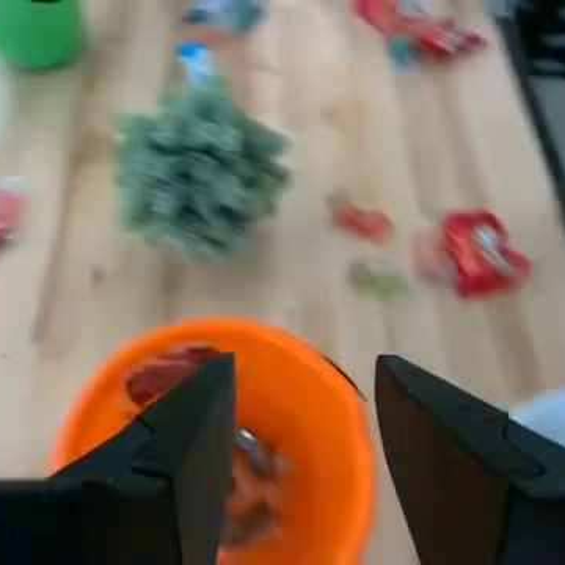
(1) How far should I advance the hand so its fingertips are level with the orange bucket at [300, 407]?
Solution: 18.3 cm forward.
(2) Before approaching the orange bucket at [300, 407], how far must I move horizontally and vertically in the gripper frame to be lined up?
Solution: 1.4 cm right, 12.8 cm down.
